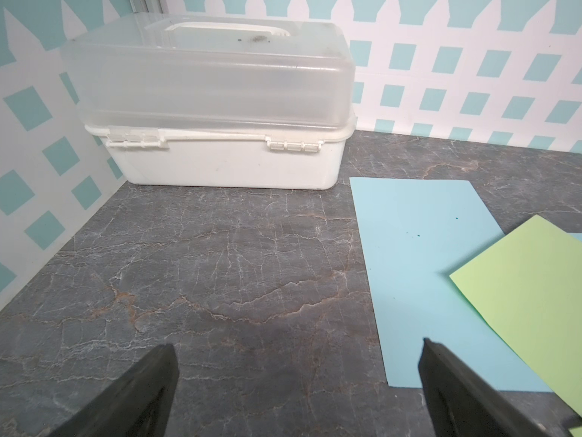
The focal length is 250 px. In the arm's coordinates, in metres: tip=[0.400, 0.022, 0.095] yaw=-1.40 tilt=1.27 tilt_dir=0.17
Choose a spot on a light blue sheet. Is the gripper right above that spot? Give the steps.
Light blue sheet: pixel (416, 243)
Spot straight below the gripper: (292, 413)
Offset right in the image ≈ 0.119 m
Offset up in the image ≈ 0.127 m
Image right, in the arm's axes = (cos(yaw), sin(yaw)) = (cos(-1.40), sin(-1.40)) = (0.170, -0.985)
Image up, in the arm's axes = (-sin(yaw), cos(yaw)) = (0.985, 0.170)
Move = offset right · image right + offset up · image up = 0.119 · (0.170, -0.985) + 0.127 · (0.985, 0.170) = (0.145, -0.096) m
New position = tip + move = (0.400, 0.022) + (0.145, -0.096) = (0.545, -0.074) m
Length of the move = √(0.145² + (-0.096)²) = 0.174 m
Lined up (within 0.02 m)? 0.174 ≥ 0.02, so no
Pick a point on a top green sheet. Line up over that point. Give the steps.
Top green sheet: pixel (564, 304)
Spot straight below the gripper: (292, 413)
Offset right in the image ≈ 0.219 m
Offset up in the image ≈ 0.068 m
Image right, in the arm's axes = (cos(yaw), sin(yaw)) = (cos(-1.40), sin(-1.40)) = (0.170, -0.985)
Image up, in the arm's axes = (-sin(yaw), cos(yaw)) = (0.985, 0.170)
Move = offset right · image right + offset up · image up = 0.219 · (0.170, -0.985) + 0.068 · (0.985, 0.170) = (0.104, -0.204) m
New position = tip + move = (0.400, 0.022) + (0.104, -0.204) = (0.504, -0.182) m
Length of the move = √(0.104² + (-0.204)²) = 0.229 m
Lined up before the move (within 0.02 m)? 0.229 ≥ 0.02, so no
